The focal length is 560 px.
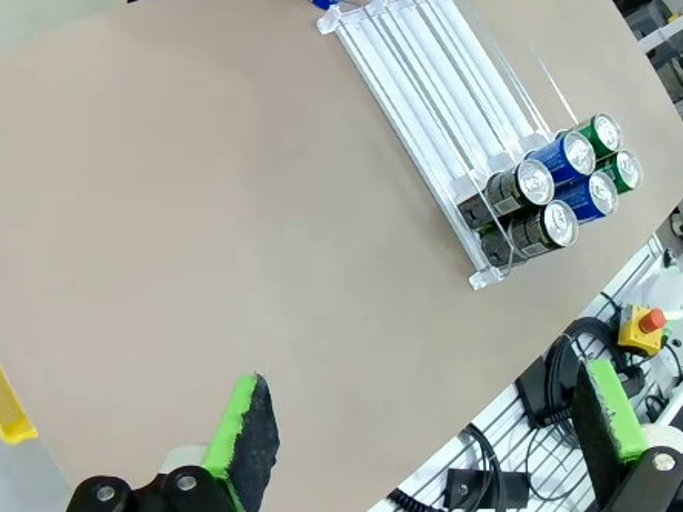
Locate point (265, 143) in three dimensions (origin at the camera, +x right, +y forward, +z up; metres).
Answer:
(-0.082, 0.580, 0.118)

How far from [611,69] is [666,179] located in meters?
0.227

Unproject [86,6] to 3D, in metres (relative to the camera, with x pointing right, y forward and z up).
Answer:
(-0.771, 1.427, 0.724)

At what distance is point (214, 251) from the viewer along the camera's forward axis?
53.6 centimetres

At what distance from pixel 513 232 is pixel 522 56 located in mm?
355

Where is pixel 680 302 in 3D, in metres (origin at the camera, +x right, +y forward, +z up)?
(0.633, 0.911, -0.095)

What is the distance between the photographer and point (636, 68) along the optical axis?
0.944 meters

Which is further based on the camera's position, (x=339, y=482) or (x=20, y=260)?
(x=339, y=482)

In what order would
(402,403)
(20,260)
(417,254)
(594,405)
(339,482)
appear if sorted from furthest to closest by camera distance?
(417,254) > (402,403) > (339,482) > (20,260) > (594,405)

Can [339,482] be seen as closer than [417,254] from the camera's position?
Yes

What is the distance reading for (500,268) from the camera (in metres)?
0.641

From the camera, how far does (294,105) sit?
1.986ft

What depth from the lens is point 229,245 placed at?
0.543 metres

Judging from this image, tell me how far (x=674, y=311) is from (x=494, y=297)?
513 millimetres

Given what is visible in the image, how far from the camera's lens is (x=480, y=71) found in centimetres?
73.4

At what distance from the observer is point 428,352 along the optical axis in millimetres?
609

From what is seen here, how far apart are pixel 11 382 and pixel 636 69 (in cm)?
111.4

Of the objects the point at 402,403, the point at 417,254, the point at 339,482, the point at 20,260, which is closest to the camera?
the point at 20,260

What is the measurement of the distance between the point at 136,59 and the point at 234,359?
12.80 inches

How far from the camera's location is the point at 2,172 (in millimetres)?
462

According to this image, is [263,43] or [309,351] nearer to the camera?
[309,351]

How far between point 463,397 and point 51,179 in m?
0.495

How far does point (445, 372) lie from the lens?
2.006 feet
